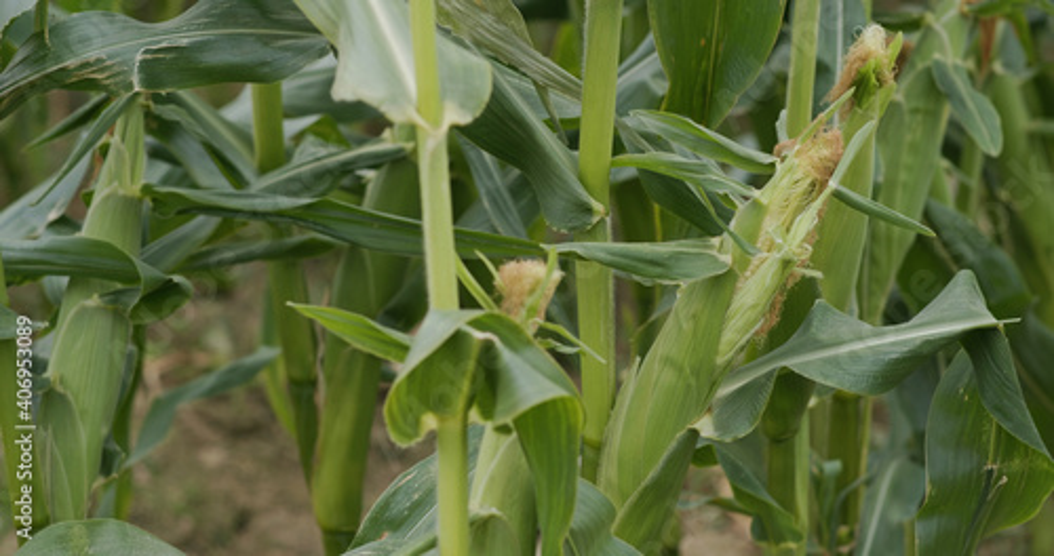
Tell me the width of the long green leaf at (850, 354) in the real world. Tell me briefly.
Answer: Somewhere near 0.06 m.
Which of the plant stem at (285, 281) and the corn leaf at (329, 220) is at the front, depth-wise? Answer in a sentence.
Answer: The corn leaf is in front.
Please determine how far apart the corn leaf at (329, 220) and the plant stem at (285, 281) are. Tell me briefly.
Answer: Roughly 0.25 m in a straight line.
